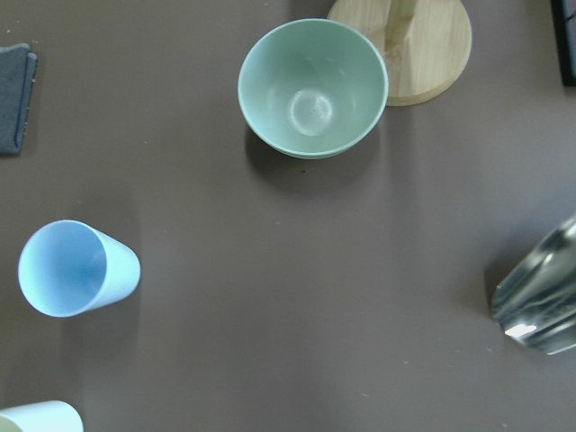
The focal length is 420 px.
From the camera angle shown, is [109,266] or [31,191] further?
[31,191]

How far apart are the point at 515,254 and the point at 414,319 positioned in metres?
0.112

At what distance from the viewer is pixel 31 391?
0.400 meters

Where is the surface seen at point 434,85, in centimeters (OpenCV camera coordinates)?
(14.5, -12.8, 41.4)

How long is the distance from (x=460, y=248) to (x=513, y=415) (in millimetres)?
150

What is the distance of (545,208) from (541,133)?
75 mm

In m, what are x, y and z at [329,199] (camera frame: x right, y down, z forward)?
(0.040, -0.015, 0.411)

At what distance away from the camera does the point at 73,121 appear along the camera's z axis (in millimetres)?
451

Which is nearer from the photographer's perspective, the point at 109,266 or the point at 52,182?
the point at 109,266

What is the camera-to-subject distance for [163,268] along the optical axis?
16.22 inches

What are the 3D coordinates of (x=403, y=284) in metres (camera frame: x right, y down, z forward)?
(0.107, 0.066, 0.390)

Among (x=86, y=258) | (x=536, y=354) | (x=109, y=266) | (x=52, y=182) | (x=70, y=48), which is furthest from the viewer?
(x=70, y=48)

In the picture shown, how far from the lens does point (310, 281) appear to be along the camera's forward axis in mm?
397

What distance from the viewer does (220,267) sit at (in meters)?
0.407

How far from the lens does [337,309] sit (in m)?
0.390

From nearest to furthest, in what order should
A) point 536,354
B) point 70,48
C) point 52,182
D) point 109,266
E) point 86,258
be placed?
point 109,266, point 536,354, point 86,258, point 52,182, point 70,48

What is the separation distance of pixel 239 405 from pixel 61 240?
218 millimetres

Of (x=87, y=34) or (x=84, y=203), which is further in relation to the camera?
(x=87, y=34)

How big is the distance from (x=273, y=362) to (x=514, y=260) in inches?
9.56

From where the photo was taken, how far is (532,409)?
1.185 ft

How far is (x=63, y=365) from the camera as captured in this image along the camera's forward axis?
1.320 ft

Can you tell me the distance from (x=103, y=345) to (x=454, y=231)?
0.355 meters

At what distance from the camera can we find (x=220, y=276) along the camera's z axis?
1.330ft
